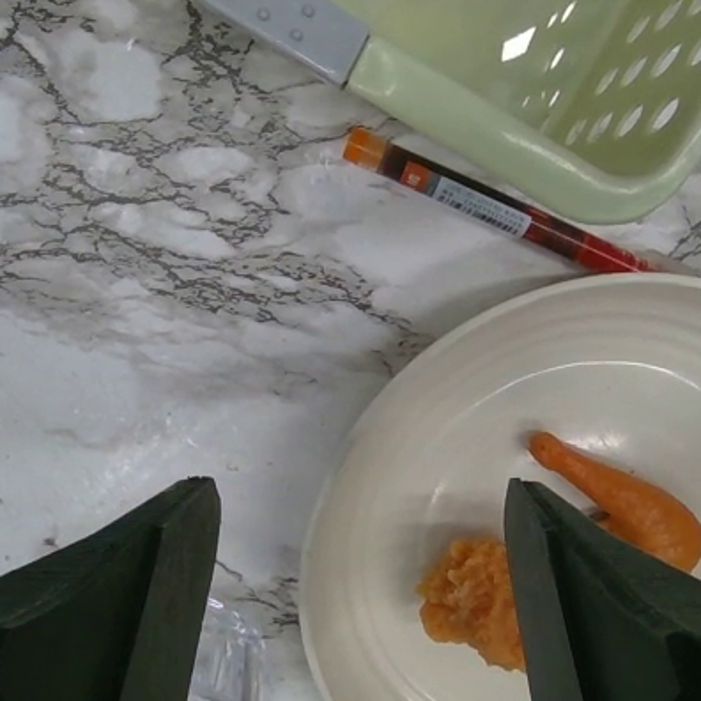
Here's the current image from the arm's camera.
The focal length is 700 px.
Query: Using screen coordinates where y increases downward, is the dy needed to move a cursor from the orange tube at (501, 202) to the orange mash at (471, 599) negative or positive?
Result: Positive.
Query: Poking the orange mash at (471, 599) so it moves away from the image's vertical centre line: left or right side?
Result: Left.
